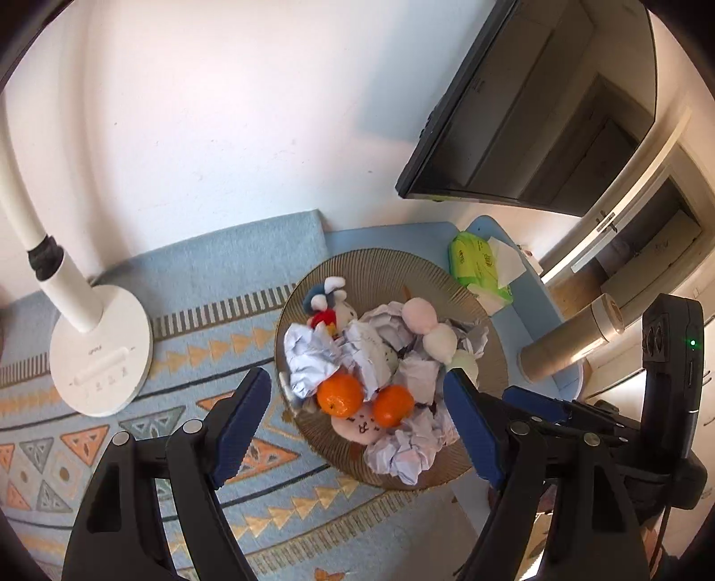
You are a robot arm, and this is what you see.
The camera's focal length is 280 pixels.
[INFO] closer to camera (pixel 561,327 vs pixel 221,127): pixel 221,127
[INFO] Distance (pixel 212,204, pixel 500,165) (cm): 35
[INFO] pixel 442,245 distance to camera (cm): 51
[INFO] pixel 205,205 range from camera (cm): 27
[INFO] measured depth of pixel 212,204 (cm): 27
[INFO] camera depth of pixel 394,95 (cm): 25
